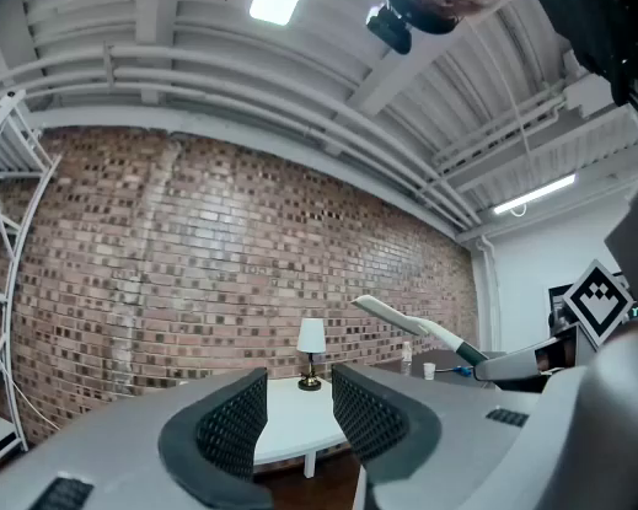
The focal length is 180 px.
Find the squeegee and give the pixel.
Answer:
(417, 325)

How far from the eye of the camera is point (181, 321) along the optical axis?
0.768 metres

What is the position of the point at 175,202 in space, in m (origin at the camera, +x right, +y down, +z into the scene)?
(-0.841, -0.336, 0.910)

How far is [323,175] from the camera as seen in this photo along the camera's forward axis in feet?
5.359

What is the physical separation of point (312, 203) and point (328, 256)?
442mm

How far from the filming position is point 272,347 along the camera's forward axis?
977 millimetres

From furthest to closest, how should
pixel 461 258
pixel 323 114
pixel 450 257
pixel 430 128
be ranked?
pixel 461 258, pixel 450 257, pixel 430 128, pixel 323 114

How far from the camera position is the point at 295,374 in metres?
0.994

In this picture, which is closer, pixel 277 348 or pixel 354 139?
pixel 277 348

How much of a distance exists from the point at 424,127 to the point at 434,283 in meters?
1.858

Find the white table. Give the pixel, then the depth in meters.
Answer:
(294, 419), 0.518 meters

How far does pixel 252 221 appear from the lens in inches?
44.93

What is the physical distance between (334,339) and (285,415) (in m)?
0.707

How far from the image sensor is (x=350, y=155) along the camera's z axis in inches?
74.95

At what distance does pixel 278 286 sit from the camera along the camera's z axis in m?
1.108

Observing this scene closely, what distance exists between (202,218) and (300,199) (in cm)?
72.1

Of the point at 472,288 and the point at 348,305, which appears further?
the point at 472,288

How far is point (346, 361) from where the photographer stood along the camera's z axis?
119.9 cm

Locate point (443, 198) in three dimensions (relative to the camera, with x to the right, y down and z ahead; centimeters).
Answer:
(160.5, -75.5, 217.4)
